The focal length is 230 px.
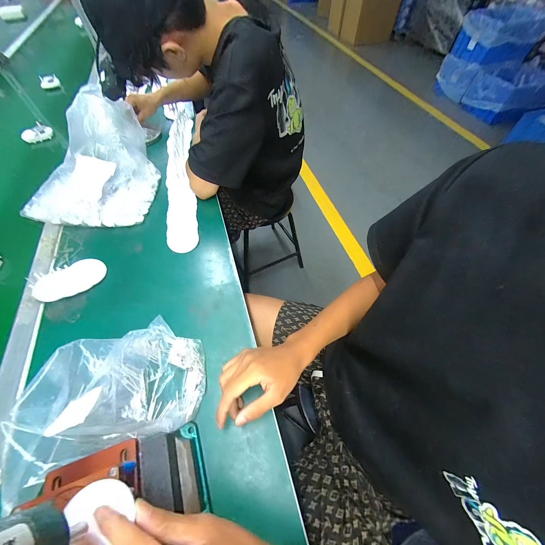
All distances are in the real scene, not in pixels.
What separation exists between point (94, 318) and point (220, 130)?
0.456 meters

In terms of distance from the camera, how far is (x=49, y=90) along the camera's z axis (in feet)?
3.083

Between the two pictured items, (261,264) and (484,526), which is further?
(261,264)

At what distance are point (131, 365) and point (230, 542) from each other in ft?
0.855

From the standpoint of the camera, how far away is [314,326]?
1.288ft

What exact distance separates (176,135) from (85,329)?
568 millimetres

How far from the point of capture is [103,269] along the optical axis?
0.457 meters

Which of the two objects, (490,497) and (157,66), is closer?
(490,497)

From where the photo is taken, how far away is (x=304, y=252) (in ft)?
4.576

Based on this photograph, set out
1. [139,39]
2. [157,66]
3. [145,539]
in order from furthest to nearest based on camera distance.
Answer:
[157,66]
[139,39]
[145,539]

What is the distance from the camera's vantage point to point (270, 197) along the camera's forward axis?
0.828 metres

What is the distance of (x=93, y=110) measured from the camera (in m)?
0.492

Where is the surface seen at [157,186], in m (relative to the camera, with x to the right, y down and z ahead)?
(-0.290, -0.216, 0.590)

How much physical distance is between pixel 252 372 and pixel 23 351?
0.370 metres

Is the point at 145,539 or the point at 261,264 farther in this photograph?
the point at 261,264

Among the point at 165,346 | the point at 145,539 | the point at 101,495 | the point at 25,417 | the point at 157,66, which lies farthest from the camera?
the point at 157,66

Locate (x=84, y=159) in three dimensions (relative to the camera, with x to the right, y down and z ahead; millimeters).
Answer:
(-416, -250, 517)

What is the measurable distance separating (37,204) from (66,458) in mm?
534

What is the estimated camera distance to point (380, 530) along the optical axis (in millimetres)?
375

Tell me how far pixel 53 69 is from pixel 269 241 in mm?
1272

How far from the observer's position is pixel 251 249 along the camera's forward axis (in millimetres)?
1337

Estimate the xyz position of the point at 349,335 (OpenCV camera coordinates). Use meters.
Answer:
(0.137, 0.112, 0.415)

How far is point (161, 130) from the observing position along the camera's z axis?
752 millimetres
